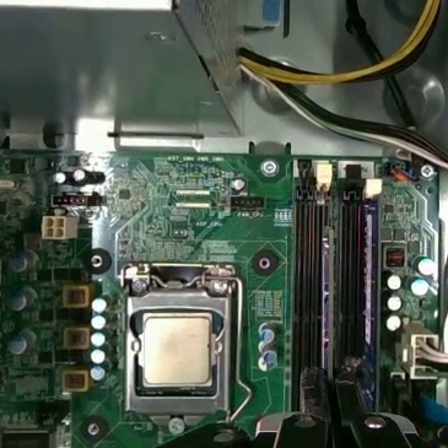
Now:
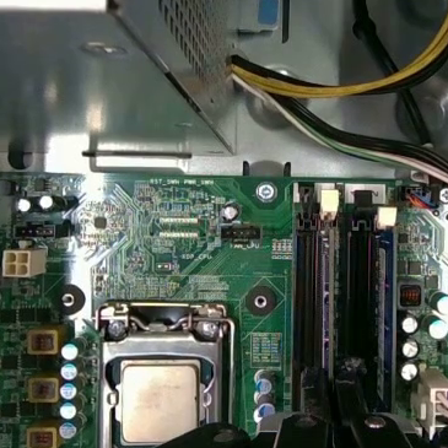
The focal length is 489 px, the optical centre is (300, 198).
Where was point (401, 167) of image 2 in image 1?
[388, 146]
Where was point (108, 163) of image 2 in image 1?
[130, 143]
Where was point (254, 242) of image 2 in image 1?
[259, 211]
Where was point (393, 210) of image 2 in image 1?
[379, 181]
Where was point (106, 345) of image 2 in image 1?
[130, 300]
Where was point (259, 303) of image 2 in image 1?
[263, 265]
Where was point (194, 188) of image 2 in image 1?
[206, 164]
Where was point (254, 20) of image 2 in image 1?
[259, 17]
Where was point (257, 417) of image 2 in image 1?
[261, 365]
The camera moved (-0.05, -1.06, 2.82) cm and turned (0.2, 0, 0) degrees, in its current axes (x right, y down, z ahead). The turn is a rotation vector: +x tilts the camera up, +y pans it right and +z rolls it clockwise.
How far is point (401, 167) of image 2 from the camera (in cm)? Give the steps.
Same point in image 1: (388, 146)
Lens distortion: small
Without the rotation = (388, 146) rotated by (-0.2, 0, 0) degrees = (388, 148)
Parallax in y = 148 − 167 = -19 px
Pixels from centre = 148 − 198 = -50 px
Depth = (focal length × move down − pixels from centre × move ahead) ÷ parallax = (489 × (-1.06) − (-50) × 2.82) ÷ (-19) = (-518.34 − (-141)) ÷ (-19) = -377.34 ÷ (-19) = 19.9 cm
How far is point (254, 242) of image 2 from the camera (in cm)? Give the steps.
Same point in image 1: (259, 211)
Lens distortion: small
Without the rotation = (259, 211) rotated by (-0.2, 0, 0) degrees = (259, 213)
Parallax in y = 213 − 242 = -29 px
Pixels from centre = 213 − 198 = 15 px
Depth = (focal length × move down − pixels from centre × move ahead) ÷ parallax = (489 × (-1.06) − 15 × 2.82) ÷ (-29) = (-518.34 − 42.3) ÷ (-29) = -560.64 ÷ (-29) = 19.3 cm
